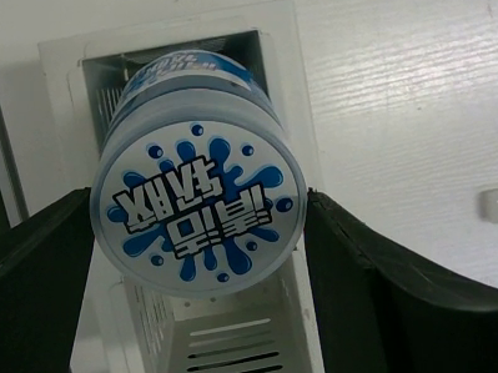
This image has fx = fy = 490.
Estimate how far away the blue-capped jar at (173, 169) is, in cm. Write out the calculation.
True span ≈ 5.8 cm
Edge pixels: (102, 150), (305, 204)
Span in the image = √((305 − 102)² + (204 − 150)²) = 210 px
Depth = focal length × true span ÷ span in the image = 490 × 5.8 ÷ 210 = 13.5 cm
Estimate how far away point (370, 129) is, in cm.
33.4
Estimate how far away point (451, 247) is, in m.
0.343
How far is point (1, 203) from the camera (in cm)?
42.9
